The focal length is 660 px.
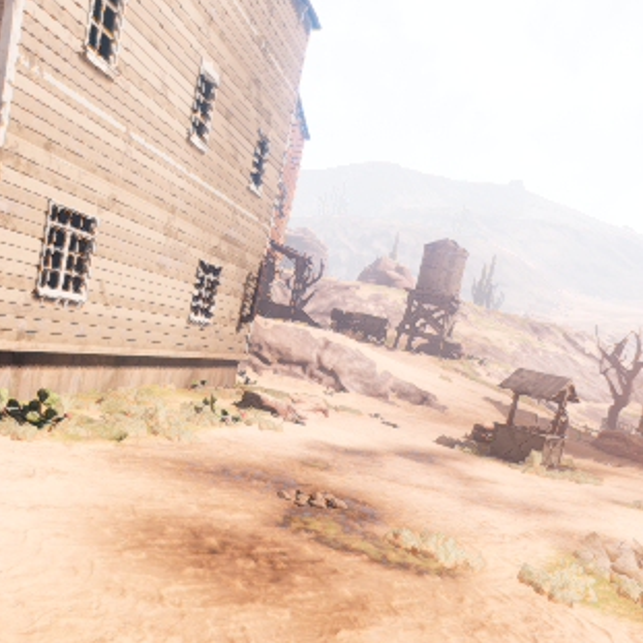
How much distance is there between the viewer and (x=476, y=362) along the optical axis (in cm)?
4402

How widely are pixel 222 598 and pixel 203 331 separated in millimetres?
13196

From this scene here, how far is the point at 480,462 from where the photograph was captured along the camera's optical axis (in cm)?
1556

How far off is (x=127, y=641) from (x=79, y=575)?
1015 mm

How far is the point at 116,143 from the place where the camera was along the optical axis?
12424 millimetres

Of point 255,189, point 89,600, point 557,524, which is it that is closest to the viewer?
point 89,600

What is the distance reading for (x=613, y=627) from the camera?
6026 mm

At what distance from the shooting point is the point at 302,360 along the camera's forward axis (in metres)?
26.6

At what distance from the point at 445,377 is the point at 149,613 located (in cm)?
2820

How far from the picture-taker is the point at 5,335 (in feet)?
33.5

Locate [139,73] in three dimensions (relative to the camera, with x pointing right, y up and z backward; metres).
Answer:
(-3.35, 4.41, -12.79)

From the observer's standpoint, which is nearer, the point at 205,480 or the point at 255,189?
the point at 205,480

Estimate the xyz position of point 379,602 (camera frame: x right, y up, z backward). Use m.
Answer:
(0.50, -2.43, -5.40)

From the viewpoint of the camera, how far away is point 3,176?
9747 mm

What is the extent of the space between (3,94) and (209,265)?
8.21 meters

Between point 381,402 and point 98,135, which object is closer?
point 98,135

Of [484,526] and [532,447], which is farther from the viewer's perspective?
[532,447]

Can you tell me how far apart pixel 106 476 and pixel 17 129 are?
5.49 meters

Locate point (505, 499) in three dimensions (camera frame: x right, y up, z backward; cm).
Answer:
(324, -318, -1147)

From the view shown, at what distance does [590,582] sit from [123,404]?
8365 mm

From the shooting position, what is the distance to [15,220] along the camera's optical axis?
33.2 ft

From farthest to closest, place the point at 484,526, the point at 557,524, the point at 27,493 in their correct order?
the point at 557,524, the point at 484,526, the point at 27,493

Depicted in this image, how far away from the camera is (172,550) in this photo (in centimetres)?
558
